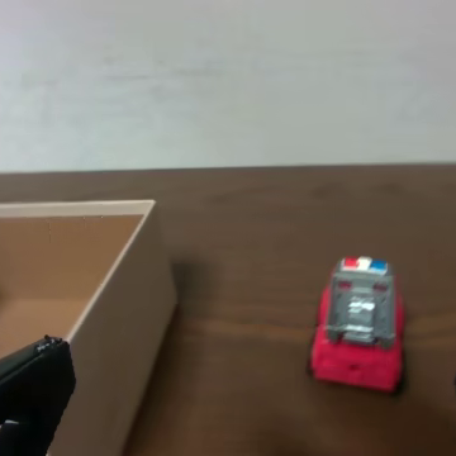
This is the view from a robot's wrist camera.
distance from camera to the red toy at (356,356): 24cm.
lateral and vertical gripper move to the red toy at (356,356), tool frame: 6cm right, 10cm down.
